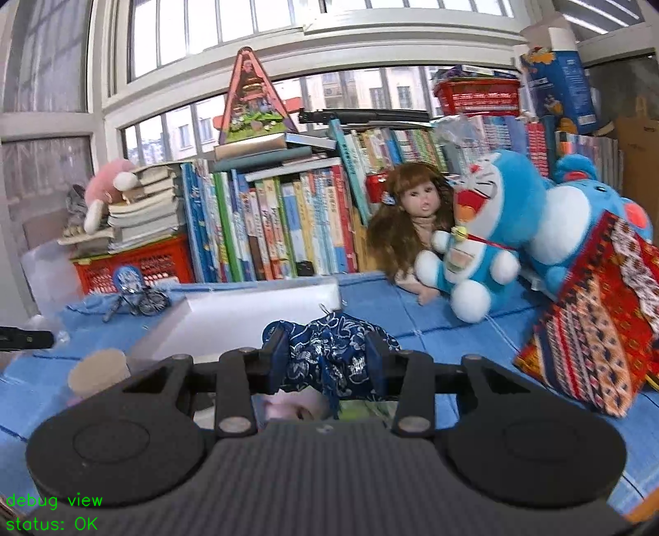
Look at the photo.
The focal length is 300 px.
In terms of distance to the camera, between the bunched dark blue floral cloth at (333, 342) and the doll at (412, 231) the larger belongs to the doll.
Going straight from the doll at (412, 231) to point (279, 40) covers 0.61 meters.
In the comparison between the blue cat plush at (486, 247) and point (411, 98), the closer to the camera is the blue cat plush at (486, 247).
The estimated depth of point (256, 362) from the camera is 0.09 meters.
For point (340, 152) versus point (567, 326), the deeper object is point (340, 152).
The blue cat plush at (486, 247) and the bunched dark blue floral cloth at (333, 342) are 0.33 meters apart.
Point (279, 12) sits 0.73 meters from the camera.
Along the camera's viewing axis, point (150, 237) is 0.59 meters out.
